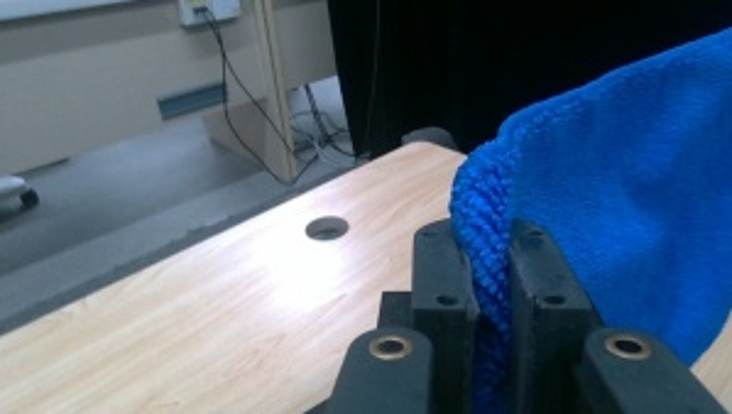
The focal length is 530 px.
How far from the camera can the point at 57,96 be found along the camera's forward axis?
144.0cm

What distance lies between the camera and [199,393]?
42.9 centimetres

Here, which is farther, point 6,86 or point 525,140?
point 6,86

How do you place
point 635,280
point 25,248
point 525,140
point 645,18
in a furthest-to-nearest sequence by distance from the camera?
point 25,248 → point 645,18 → point 635,280 → point 525,140

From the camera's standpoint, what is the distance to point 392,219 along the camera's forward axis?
24.66 inches

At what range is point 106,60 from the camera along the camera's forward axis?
147.1cm

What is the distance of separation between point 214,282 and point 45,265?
1316 mm

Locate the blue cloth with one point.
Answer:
(649, 172)

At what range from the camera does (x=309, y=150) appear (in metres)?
2.118

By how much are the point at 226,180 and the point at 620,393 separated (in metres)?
2.010

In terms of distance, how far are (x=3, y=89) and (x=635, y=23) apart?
58.14 inches

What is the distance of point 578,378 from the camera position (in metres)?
0.068

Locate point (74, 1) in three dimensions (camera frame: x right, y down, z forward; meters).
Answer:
(-0.684, -0.486, 1.361)

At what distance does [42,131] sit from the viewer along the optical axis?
4.754 ft

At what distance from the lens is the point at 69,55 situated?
4.650ft

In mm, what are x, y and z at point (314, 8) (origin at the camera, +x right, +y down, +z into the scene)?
(-163, -651, 1807)

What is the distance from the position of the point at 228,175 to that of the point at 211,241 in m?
1.450

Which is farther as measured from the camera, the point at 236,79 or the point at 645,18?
the point at 236,79
